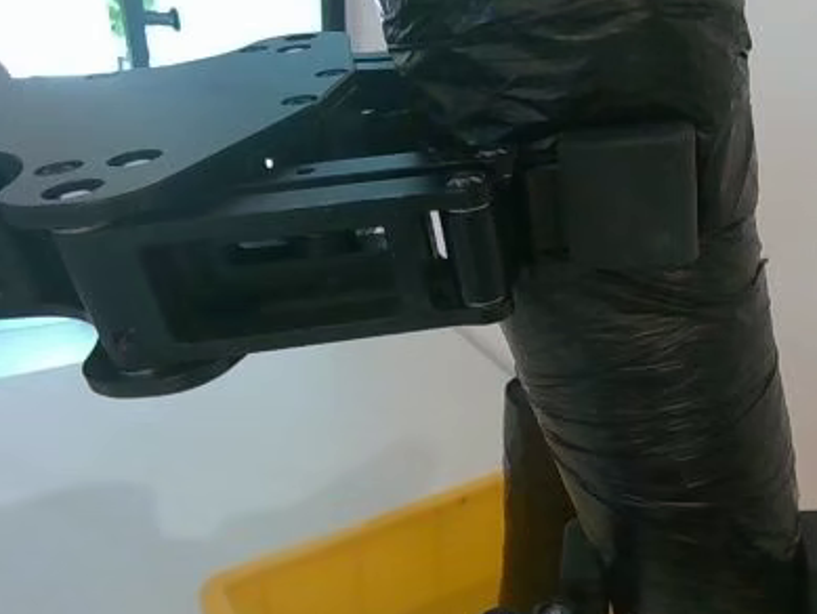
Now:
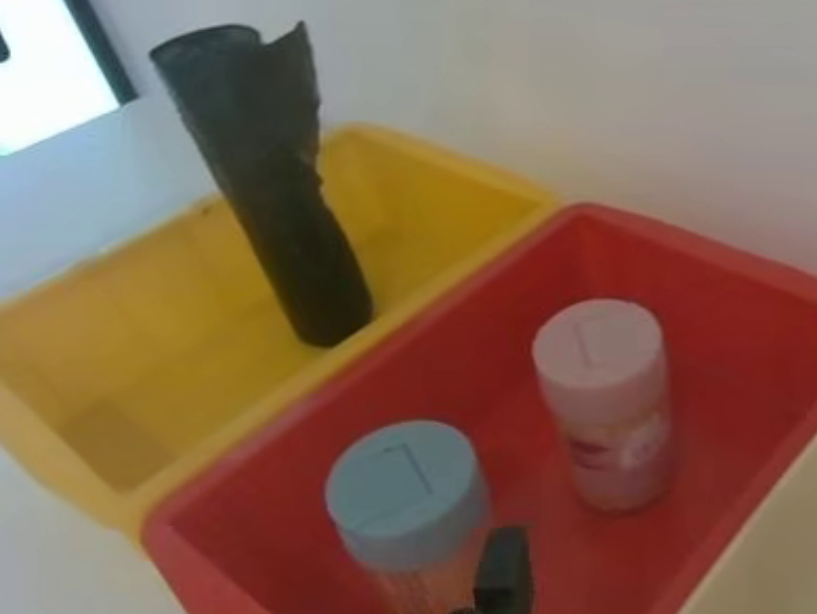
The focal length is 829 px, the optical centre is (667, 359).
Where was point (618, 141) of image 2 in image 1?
out of view
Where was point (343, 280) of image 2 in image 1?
hidden
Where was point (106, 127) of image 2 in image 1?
hidden
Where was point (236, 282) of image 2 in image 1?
[456, 572]
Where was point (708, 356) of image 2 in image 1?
out of view
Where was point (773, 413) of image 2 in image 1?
out of view
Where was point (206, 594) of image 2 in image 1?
out of view
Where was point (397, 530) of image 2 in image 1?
out of view
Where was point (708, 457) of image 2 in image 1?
out of view
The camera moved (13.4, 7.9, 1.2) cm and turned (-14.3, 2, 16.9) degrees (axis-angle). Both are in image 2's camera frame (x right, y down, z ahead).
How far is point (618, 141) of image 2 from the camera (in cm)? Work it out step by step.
In image 1: out of view, so can't triangulate
Depth ≈ 47.2 cm
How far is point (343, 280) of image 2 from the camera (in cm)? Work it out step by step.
In image 1: hidden, so can't triangulate
Depth ≈ 44.6 cm
